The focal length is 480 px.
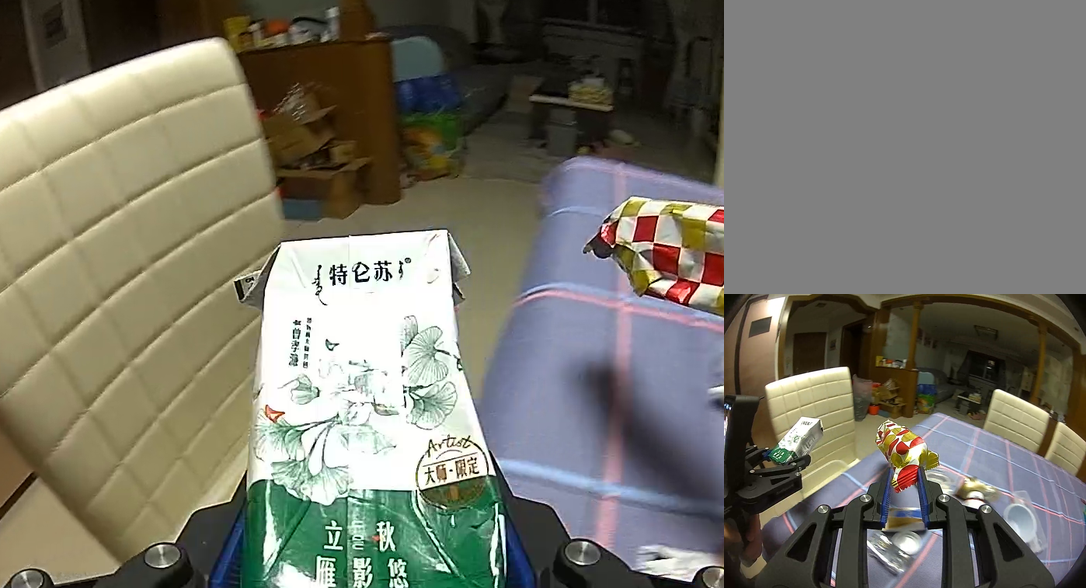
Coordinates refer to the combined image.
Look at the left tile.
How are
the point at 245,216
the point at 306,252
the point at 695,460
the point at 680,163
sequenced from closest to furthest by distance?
the point at 306,252, the point at 695,460, the point at 245,216, the point at 680,163

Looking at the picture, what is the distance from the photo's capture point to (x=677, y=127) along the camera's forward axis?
157.78 inches

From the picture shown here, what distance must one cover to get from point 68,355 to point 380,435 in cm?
33.5

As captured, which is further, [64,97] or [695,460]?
[64,97]

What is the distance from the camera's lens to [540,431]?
229 mm

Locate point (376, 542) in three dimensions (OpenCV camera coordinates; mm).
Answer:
(3, 45, 78)

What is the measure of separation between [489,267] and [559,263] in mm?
1532

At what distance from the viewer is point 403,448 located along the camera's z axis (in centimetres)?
9.1

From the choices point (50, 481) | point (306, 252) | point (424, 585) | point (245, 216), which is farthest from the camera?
point (245, 216)

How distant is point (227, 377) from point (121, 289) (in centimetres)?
18.3

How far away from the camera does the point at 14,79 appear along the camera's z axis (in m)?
2.835

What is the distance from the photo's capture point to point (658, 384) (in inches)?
9.59

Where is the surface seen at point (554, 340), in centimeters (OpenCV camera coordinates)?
(12.4, 2.8, 28.9)

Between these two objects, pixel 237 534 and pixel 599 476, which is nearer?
pixel 237 534

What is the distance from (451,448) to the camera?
0.296 ft

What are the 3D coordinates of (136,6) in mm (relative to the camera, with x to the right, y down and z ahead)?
(-1592, -2084, 2672)

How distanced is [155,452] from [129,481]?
0.043 metres

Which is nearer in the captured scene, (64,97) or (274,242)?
(64,97)

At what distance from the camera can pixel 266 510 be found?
0.083m

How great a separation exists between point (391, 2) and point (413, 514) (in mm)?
4700

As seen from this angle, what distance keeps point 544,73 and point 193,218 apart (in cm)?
518.3

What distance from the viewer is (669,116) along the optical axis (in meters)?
4.394

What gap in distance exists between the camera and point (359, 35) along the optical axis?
205.6cm
